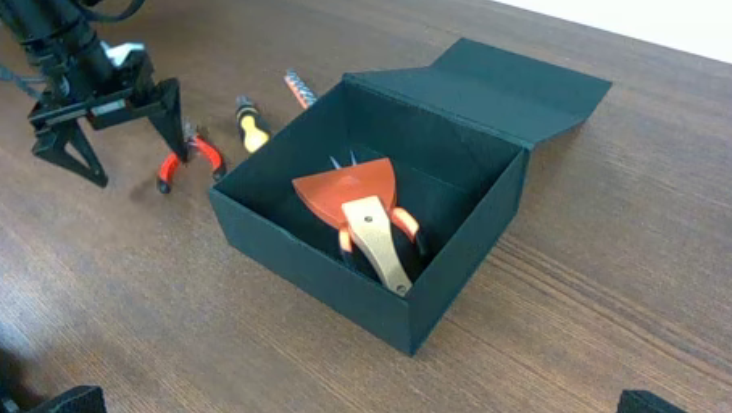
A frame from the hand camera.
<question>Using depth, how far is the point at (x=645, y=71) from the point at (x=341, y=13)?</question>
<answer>41.8 cm.</answer>
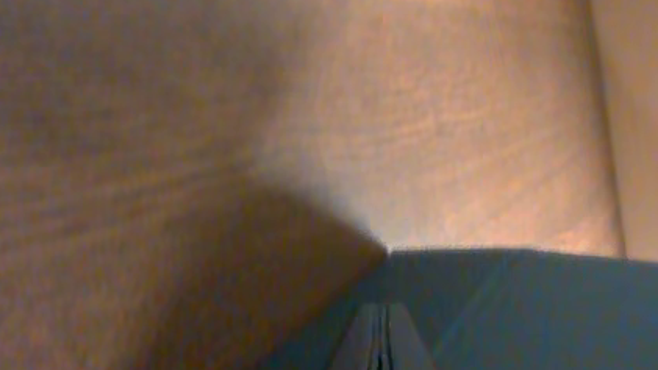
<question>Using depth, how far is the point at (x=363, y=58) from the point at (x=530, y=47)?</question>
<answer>32.3 cm.</answer>
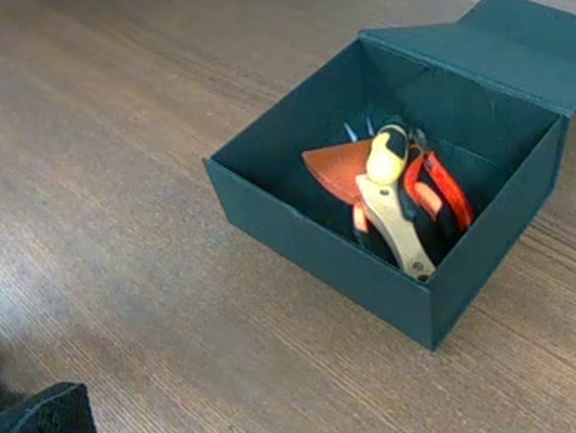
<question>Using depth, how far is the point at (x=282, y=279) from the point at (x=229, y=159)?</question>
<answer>10.0 cm.</answer>
